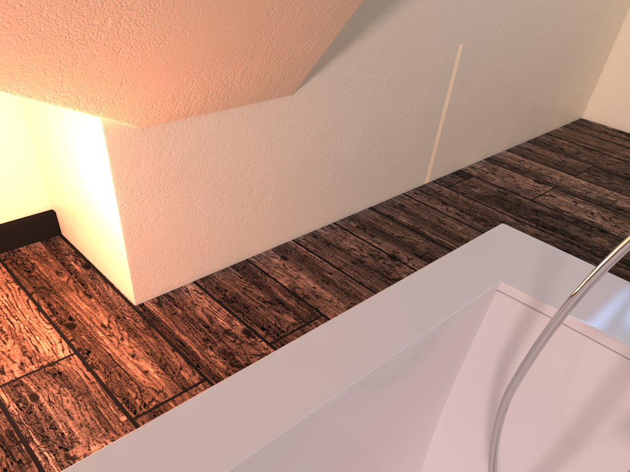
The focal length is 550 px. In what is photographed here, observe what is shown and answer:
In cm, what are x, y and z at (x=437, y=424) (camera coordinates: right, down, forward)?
(19, 26, 86)

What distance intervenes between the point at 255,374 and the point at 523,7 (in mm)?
2258

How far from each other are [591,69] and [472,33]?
4.57 feet

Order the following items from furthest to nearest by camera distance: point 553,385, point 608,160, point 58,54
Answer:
point 608,160 → point 58,54 → point 553,385

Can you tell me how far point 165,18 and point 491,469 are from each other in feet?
3.01

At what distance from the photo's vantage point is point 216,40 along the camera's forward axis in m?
1.15

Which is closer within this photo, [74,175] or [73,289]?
[74,175]

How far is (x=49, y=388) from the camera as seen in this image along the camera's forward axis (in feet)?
4.52

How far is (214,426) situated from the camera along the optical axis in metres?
0.51

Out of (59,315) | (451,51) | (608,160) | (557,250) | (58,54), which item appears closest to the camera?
(557,250)

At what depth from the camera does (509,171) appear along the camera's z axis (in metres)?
2.65

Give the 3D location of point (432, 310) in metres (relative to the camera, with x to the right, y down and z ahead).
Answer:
(0.14, 0.06, 0.67)

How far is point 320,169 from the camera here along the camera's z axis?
75.0 inches

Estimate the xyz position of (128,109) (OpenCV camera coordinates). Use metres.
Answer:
(-0.42, -0.33, 1.23)

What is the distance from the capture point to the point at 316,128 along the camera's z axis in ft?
5.84

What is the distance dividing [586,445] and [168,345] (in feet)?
3.67

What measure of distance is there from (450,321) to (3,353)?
4.21ft

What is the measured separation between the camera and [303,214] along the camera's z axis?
77.6 inches

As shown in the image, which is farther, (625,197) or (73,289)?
(625,197)

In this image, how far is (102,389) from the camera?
139 centimetres

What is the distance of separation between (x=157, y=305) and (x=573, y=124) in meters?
2.78

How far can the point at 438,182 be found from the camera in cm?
250

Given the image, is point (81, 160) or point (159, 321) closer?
point (81, 160)
